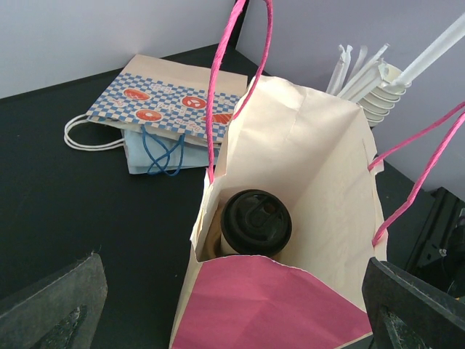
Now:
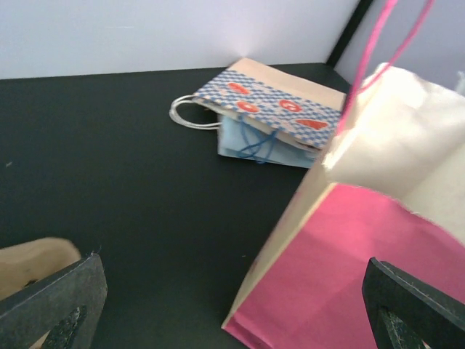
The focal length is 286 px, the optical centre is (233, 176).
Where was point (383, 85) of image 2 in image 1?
[262, 94]
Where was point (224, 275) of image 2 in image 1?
[160, 301]
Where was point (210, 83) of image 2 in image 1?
[103, 95]
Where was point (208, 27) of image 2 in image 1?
[86, 30]
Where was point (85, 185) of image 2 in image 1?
out of view
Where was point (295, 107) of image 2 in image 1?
[200, 103]
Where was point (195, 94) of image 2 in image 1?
[88, 113]
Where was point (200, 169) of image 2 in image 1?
[113, 196]
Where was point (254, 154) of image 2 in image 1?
[166, 165]
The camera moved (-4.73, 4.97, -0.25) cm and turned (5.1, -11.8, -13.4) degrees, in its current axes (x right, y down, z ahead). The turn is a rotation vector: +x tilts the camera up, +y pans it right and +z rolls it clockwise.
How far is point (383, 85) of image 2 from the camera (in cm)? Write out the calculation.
In image 1: (262, 94)
Lens distortion: small
Corrected for the turn = (262, 94) rotated by (-5.1, 11.8, 13.4) degrees = (338, 134)
Shift in y = 134 - 85 = 49 px
Pixels from centre = 134 - 176 = -42 px
Depth = (focal length · move down - pixels from centre · move ahead) / shift = (286 · 4.97 - (-42) · (-0.25)) / 49 = (1421.42 - 10.5) / 49 = 1410.92 / 49 = 28.8 cm
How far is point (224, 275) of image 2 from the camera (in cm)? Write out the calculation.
In image 1: (160, 301)
Lens distortion: small
Corrected for the turn = (160, 301) rotated by (-5.1, 11.8, 13.4) degrees = (189, 313)
Shift in y = 313 - 275 = 38 px
Pixels from centre = 313 - 176 = 137 px
Depth = (focal length · move down - pixels from centre · move ahead) / shift = (286 · 4.97 - 137 · (-0.25)) / 38 = (1421.42 - (-34.25)) / 38 = 1455.67 / 38 = 38.3 cm
